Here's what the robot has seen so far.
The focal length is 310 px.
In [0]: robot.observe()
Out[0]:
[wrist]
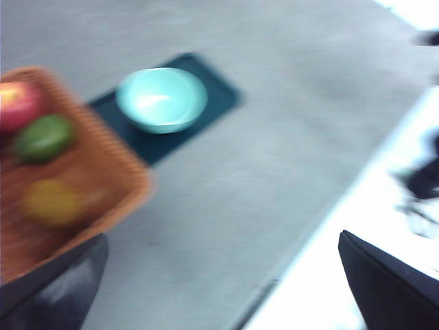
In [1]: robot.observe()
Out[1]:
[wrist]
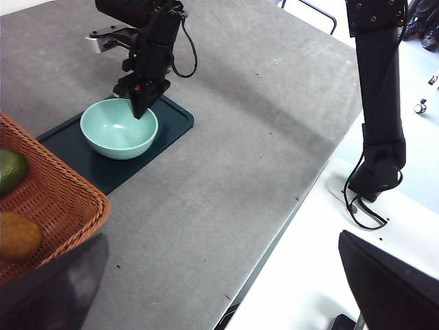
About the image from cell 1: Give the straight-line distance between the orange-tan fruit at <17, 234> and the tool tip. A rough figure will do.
roughly 370 millimetres
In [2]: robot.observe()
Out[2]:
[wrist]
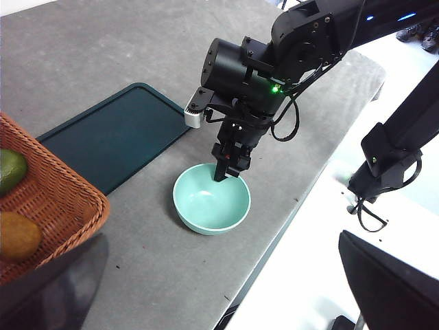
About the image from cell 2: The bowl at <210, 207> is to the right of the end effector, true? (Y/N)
N
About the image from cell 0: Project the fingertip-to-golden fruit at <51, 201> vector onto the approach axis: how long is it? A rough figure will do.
Around 240 millimetres to go.
